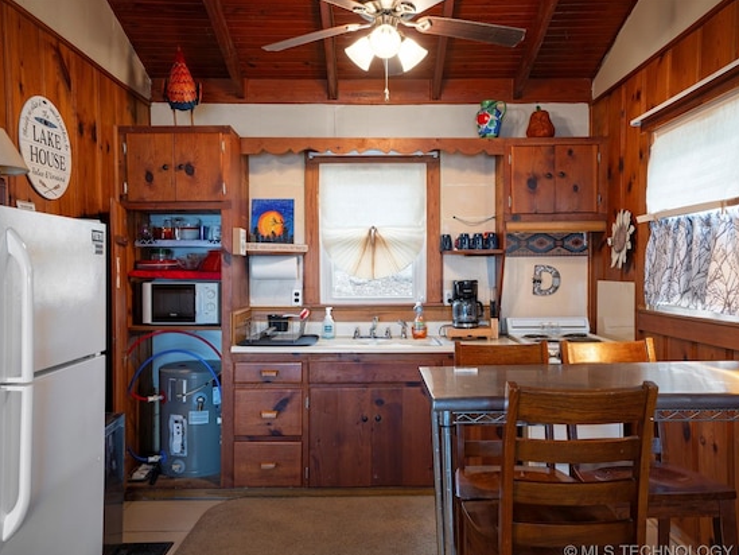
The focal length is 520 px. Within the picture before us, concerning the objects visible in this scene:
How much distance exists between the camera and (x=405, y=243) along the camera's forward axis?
374cm

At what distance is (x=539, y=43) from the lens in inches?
125

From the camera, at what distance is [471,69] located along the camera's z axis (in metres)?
3.61

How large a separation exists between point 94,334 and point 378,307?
2.03 metres

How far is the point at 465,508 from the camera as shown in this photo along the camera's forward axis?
5.15 feet

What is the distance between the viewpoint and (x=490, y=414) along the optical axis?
155cm

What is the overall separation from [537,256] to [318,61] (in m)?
2.05

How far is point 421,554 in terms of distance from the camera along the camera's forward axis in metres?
2.49

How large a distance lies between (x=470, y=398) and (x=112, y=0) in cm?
321

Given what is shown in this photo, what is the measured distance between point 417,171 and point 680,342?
2010mm

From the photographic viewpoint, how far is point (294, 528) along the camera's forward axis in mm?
2775

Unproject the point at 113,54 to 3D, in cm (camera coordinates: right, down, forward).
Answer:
(-158, -138, 325)

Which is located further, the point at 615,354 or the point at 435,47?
the point at 435,47

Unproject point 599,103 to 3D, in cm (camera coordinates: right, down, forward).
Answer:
(161, -122, 360)

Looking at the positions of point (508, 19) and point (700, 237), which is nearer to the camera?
point (700, 237)

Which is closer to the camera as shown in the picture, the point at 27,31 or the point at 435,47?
the point at 27,31

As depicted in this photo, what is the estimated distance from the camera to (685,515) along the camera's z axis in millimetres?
1575

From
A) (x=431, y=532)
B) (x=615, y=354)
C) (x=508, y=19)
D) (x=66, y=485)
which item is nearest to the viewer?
(x=66, y=485)

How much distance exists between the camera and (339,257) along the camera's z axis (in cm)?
373

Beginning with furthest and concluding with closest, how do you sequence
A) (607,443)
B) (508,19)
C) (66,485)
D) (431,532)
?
(508,19) → (431,532) → (66,485) → (607,443)

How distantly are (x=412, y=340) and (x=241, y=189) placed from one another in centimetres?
155

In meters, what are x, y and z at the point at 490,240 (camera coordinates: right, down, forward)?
(0.84, -0.25, 3.55)

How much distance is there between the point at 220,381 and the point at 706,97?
10.1 feet
